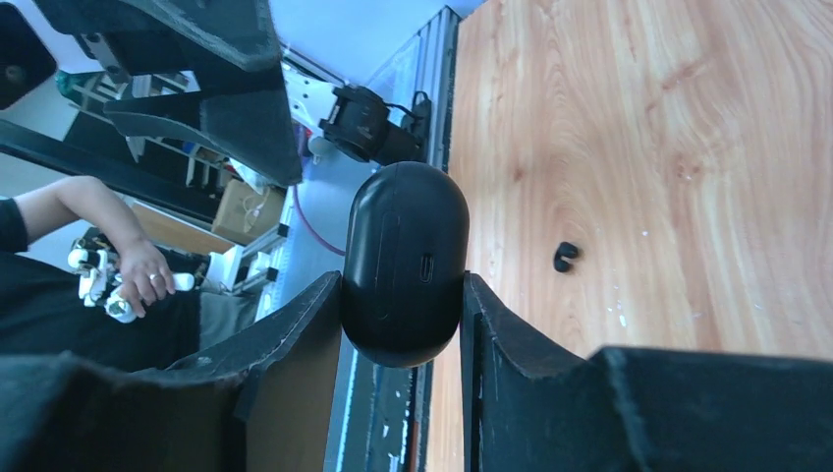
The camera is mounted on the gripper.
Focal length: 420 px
[request] Before I do anything, I need to know how wide the black charging case is. Roughly is fine.
[reply] 4 cm
[request] Give an estimate of the overall length of the black charging case. Roughly is fine.
[reply] 6 cm
